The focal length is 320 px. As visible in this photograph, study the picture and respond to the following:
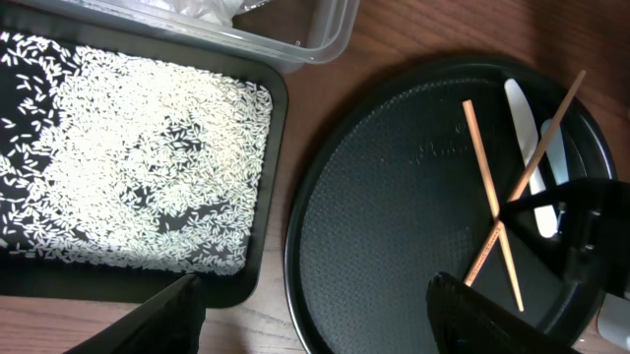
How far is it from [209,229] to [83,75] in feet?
0.490

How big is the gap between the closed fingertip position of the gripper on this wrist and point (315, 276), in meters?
0.207

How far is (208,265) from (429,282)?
21.4 centimetres

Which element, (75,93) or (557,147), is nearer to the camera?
(75,93)

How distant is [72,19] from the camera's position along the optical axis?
22.3 cm

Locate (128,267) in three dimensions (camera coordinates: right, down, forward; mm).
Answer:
(-156, 74, 260)

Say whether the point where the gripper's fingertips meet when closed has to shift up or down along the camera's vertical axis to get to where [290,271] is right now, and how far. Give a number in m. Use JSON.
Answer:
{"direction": "down", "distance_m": 0.049}

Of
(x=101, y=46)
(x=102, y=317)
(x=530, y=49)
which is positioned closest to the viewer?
(x=101, y=46)

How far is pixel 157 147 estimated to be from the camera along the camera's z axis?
9.92 inches

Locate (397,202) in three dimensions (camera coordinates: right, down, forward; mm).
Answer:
(74, 23, 301)

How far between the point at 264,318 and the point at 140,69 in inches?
9.33

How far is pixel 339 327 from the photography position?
30.7 centimetres

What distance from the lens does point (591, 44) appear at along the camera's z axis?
1.078ft

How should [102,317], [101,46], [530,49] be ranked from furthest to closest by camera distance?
1. [530,49]
2. [102,317]
3. [101,46]

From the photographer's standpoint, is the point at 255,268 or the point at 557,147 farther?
the point at 557,147

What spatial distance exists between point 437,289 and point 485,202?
0.267m

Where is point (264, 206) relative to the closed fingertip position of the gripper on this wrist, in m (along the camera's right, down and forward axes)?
(-0.045, -0.009, 0.179)

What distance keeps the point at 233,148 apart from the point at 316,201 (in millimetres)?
84

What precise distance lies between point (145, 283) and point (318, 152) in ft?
0.582

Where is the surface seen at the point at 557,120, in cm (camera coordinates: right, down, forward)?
(23.6, -5.6, 31.3)

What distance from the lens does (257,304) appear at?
295 mm

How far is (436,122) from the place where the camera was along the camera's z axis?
0.298m

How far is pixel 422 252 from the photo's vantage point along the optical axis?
31.5 centimetres

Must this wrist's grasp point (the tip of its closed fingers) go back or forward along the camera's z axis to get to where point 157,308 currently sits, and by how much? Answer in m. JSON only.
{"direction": "back", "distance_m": 0.024}

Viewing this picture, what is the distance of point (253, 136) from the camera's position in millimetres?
266

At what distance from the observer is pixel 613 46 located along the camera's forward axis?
334 mm
